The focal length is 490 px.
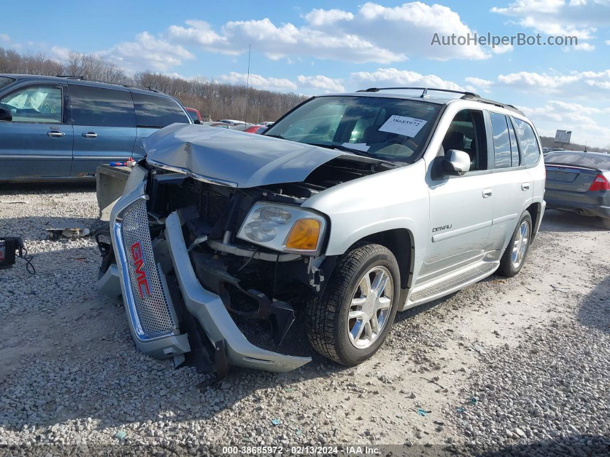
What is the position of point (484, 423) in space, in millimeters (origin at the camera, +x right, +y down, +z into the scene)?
(1052, 1144, 2852)

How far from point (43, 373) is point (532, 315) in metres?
4.14

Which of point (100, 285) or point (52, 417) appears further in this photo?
point (100, 285)

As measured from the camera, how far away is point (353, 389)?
3068mm

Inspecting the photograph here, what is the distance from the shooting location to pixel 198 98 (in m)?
72.1

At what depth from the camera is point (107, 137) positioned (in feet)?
25.6

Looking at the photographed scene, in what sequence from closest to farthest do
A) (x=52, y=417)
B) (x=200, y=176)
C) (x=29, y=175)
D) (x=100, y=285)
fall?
1. (x=52, y=417)
2. (x=200, y=176)
3. (x=100, y=285)
4. (x=29, y=175)

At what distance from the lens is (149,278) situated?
313 cm

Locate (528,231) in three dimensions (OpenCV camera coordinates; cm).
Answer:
(271, 3, 589)

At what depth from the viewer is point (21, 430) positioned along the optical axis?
239cm

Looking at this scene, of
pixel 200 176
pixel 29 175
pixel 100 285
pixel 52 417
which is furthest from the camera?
pixel 29 175

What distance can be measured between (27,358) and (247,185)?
175cm

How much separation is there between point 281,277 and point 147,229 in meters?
0.99

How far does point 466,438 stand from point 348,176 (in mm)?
1786

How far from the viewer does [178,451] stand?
93.4 inches

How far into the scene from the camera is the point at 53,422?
247 centimetres

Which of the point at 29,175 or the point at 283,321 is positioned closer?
the point at 283,321

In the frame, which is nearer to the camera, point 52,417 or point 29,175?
point 52,417

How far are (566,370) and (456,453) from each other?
1528 mm

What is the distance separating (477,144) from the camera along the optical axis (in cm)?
446

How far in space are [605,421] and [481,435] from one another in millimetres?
894

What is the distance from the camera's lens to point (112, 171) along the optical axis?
6113 millimetres

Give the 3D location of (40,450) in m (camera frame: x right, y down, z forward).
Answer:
(-1.24, 1.04, 2.28)
